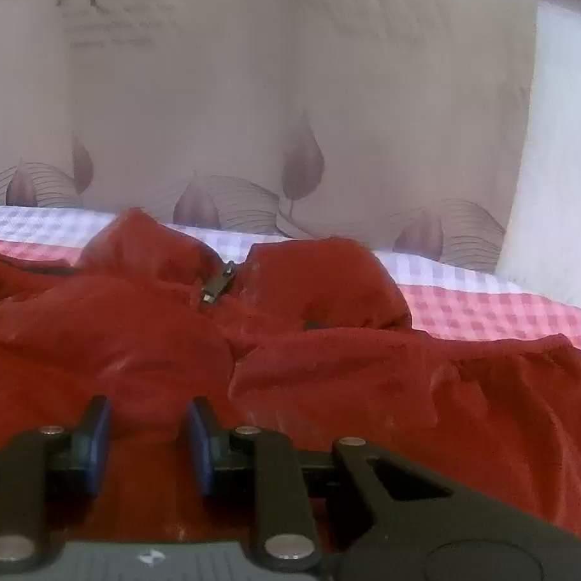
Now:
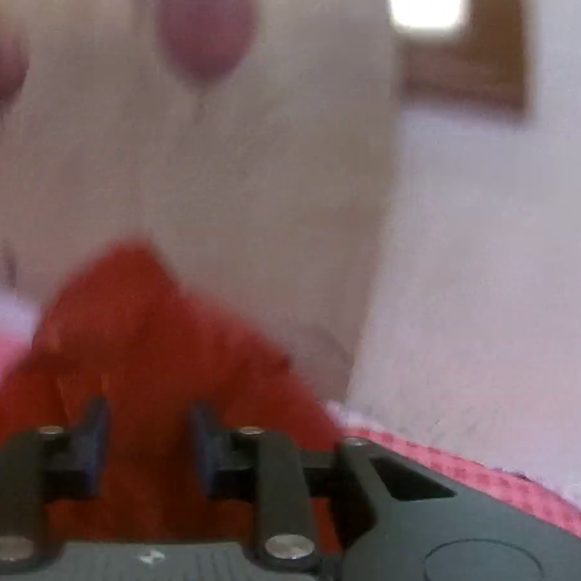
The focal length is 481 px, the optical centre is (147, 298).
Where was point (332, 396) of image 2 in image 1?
[478, 266]
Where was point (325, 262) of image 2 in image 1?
[478, 134]
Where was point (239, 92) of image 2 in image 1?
out of view
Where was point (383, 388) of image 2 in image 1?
[522, 253]
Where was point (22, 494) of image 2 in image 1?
on the gripper
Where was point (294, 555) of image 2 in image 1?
on the gripper
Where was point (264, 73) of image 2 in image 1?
out of view
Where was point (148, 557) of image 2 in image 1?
on the gripper
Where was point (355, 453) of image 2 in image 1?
on the gripper
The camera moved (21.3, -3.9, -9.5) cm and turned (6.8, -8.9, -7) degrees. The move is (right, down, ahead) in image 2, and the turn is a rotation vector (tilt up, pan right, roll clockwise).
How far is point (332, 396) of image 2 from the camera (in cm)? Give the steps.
Same point in image 1: (478, 266)
Lens distortion: too large to triangulate
Depth by eye ≈ 44.1 cm
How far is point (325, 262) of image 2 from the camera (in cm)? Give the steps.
Same point in image 1: (478, 134)
Lens distortion: too large to triangulate
Depth by eye ≈ 40.1 cm
